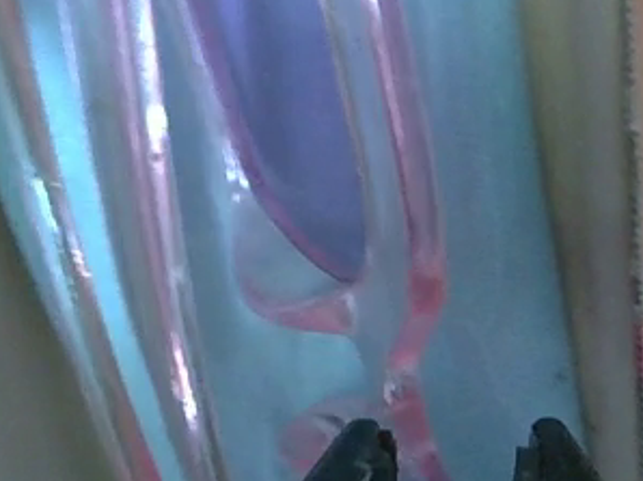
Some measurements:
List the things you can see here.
blue surface, clear pinkish item, purple pointed shape, beige strip, gripper tips

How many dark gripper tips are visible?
There are two dark gripper tips.

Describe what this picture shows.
A blurry close-up shows a shiny, see-through pinkish item with a purple section against a blue surface, with dark gripper tips at the bottom edge.

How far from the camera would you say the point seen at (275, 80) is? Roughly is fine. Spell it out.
Eleven centimetres

